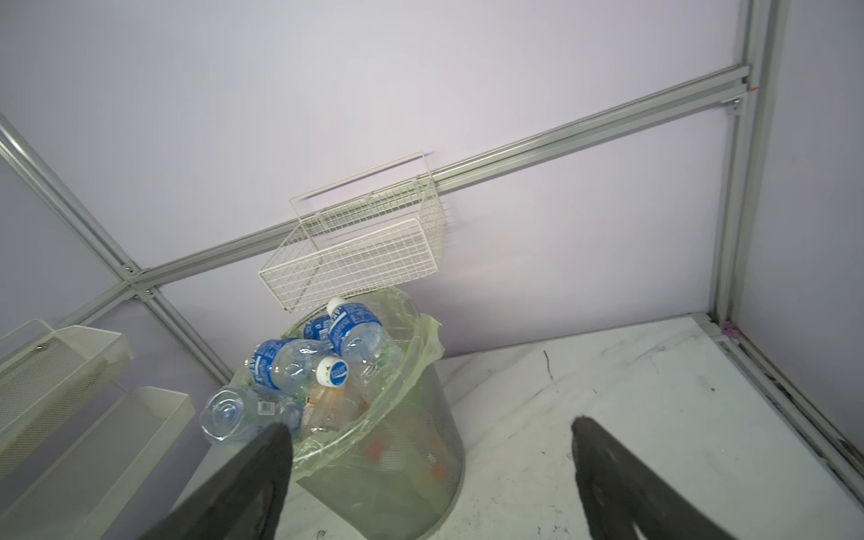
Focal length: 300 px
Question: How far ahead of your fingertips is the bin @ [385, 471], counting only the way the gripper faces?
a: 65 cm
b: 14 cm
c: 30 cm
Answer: b

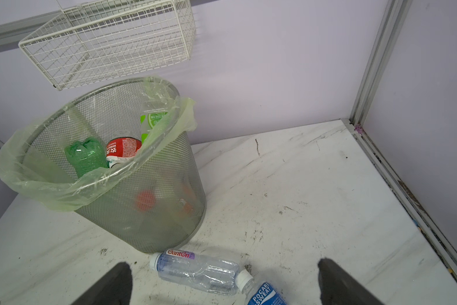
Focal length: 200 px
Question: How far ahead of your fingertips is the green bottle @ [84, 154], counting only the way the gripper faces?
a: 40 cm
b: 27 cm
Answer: b

